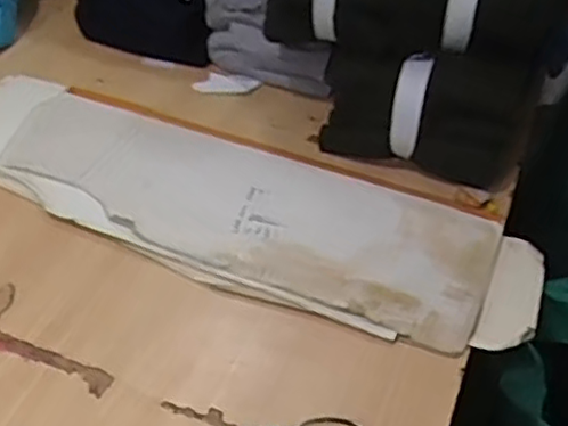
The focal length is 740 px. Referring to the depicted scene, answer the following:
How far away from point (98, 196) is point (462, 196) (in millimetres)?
542

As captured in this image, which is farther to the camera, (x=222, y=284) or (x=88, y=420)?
(x=222, y=284)

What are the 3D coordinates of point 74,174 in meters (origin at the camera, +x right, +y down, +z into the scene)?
(-0.325, -0.060, 1.133)

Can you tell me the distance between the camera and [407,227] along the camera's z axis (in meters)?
1.086

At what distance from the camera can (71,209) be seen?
3.526 feet

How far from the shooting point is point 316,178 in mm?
1156

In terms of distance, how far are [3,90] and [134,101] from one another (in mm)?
233

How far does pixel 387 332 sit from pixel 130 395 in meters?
0.330

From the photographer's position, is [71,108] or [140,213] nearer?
[140,213]

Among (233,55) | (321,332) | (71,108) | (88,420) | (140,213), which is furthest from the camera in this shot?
(233,55)

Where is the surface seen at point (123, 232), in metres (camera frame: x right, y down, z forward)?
(-0.227, 0.028, 1.035)

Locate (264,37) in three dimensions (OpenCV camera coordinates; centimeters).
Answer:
(-3.6, -30.3, 130.0)

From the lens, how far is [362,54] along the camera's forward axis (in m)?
1.179

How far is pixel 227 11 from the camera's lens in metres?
1.345

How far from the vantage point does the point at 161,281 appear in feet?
3.206

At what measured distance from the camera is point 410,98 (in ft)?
3.945

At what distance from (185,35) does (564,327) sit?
862 millimetres

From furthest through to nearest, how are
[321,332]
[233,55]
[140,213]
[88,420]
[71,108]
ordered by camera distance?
[233,55], [71,108], [140,213], [321,332], [88,420]

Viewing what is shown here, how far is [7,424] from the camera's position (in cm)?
78.2

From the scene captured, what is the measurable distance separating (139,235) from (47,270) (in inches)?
5.38

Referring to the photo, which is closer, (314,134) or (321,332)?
(321,332)

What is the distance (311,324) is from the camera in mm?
945

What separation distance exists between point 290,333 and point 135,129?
18.11 inches
